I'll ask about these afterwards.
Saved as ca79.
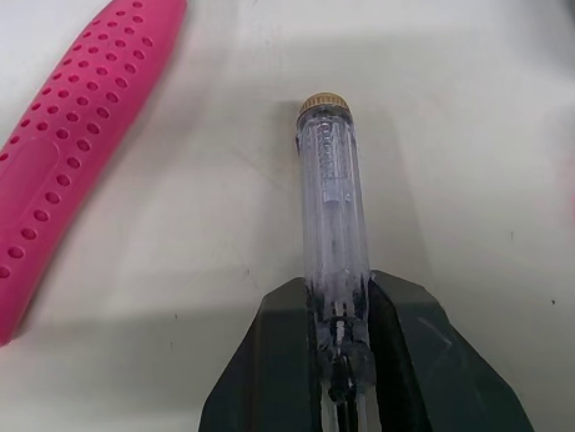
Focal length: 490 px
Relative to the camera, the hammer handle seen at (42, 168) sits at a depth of 4.2 inches.
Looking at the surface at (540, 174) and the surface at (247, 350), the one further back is the surface at (540, 174).
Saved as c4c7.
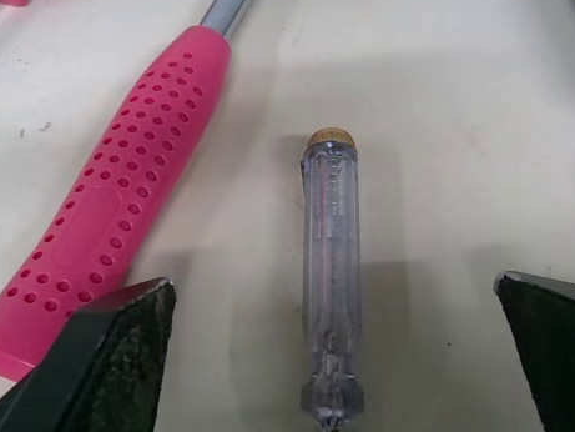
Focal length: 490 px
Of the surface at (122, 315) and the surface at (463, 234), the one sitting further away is the surface at (463, 234).
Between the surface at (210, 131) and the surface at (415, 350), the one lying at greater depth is the surface at (210, 131).
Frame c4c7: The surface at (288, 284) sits 4.4 inches from the camera.
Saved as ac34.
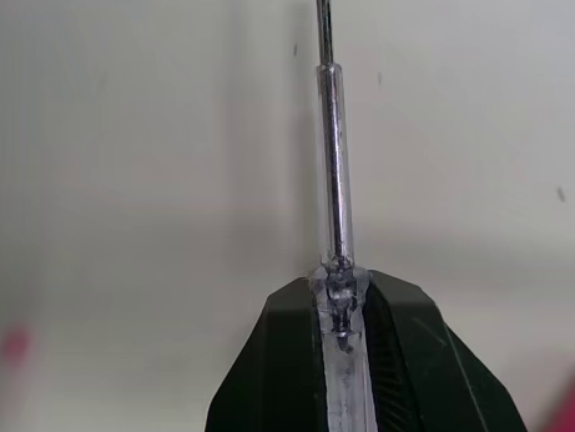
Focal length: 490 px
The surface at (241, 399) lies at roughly 2.6 inches from the camera.
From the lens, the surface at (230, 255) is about 4.3 inches away.
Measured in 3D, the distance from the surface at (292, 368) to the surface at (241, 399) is 0.3 inches.
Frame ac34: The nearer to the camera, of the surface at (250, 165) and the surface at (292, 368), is the surface at (292, 368).
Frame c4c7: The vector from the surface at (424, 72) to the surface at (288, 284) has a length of 3.0 inches.
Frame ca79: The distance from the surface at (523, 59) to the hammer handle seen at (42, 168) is 4.8 inches.
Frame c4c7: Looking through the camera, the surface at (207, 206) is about 4.8 inches away.
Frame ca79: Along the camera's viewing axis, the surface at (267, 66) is 5.2 inches out.
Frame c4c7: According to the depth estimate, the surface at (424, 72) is 5.6 inches from the camera.
